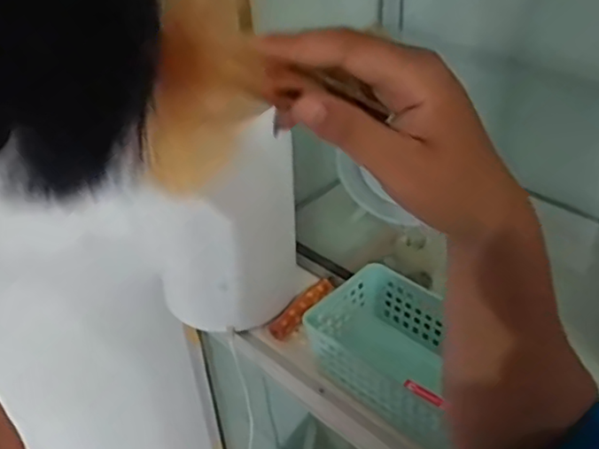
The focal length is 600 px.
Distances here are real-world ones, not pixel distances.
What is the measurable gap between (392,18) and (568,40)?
272 mm

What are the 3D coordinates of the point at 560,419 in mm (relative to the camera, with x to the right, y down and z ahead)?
(166, 124, 381)

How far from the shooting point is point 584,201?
82.9 cm

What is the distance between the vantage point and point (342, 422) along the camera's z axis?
0.682 meters

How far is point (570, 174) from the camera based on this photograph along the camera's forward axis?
0.816 meters

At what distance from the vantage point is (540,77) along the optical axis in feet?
2.493

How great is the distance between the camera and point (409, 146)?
11.41 inches

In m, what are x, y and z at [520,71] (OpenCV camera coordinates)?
(0.284, -0.197, 0.771)

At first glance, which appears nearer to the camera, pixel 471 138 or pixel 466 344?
pixel 471 138

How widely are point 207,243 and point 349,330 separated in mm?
202

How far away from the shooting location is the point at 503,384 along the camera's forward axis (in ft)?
1.214

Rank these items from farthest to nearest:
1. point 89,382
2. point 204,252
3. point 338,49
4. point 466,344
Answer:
point 89,382, point 204,252, point 466,344, point 338,49

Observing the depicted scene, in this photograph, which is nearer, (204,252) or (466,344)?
(466,344)

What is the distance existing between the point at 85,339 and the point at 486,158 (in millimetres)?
691

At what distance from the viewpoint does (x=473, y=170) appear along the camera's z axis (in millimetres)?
301

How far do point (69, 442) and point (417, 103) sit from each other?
34.27 inches

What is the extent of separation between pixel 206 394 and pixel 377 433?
0.402m

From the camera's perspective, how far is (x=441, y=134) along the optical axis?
0.281 metres

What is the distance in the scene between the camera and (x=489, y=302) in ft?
1.128

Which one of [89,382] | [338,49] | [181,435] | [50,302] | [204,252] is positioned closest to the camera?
[338,49]

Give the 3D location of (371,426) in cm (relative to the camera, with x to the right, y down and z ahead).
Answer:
(7.9, 22.0, 65.5)

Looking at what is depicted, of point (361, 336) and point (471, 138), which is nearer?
point (471, 138)

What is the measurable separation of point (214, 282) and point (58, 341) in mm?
263
